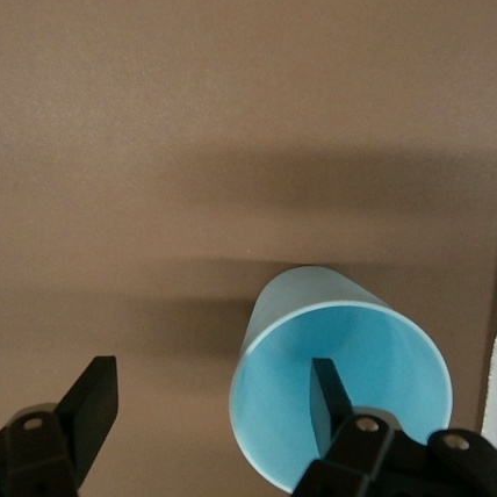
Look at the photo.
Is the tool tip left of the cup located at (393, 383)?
Yes.

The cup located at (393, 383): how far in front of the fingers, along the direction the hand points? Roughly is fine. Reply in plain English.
The remaining forward travel before the fingers are even with the cup located at (393, 383) is 1 inch.

